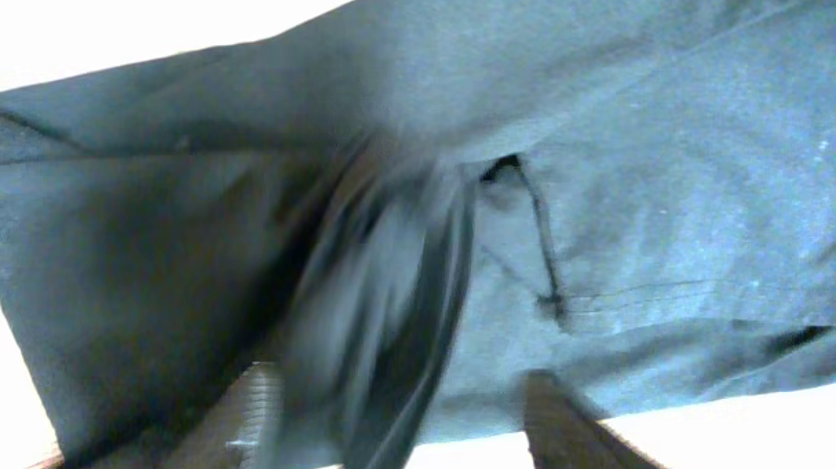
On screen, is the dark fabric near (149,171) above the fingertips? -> yes
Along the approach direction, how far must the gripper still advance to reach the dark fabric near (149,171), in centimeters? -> 9.1
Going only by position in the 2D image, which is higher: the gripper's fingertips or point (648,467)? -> the gripper's fingertips
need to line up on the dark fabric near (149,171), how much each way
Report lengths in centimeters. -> left: 9.4; up: 1.7
